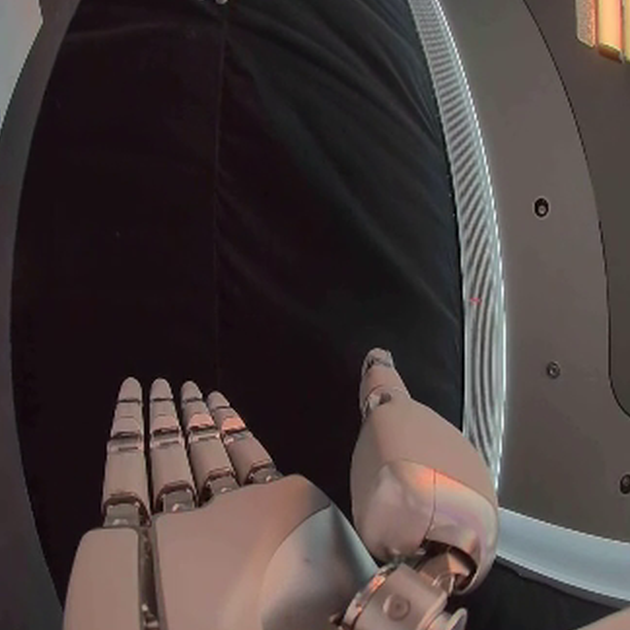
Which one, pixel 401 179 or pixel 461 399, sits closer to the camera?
pixel 401 179

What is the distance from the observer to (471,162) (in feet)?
4.080

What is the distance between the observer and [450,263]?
3.941ft

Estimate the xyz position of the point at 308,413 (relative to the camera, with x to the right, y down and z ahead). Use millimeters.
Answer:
(-16, 206, 674)

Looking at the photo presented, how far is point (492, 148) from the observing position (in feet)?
3.838

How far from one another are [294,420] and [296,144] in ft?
1.998

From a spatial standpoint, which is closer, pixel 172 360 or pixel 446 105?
pixel 172 360

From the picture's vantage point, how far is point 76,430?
34.6 cm

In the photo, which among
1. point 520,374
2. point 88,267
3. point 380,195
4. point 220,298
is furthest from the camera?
point 520,374

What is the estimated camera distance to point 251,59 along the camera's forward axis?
0.622 m

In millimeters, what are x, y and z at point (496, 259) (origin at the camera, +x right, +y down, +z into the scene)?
(948, -234, 1193)

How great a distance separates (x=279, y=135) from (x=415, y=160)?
0.713 m

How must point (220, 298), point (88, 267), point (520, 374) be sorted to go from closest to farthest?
point (88, 267) < point (220, 298) < point (520, 374)

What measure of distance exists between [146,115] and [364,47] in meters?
0.998

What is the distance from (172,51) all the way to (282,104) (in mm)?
332

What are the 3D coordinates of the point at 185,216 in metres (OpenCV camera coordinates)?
(-0.274, -0.172, 0.508)

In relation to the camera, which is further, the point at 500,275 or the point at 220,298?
the point at 500,275

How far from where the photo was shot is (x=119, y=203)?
1.385 feet

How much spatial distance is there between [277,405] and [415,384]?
0.610m

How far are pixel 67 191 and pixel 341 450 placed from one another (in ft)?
2.818

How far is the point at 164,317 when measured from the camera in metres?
0.472

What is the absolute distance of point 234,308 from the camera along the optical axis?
1.862ft

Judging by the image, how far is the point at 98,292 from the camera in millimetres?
393
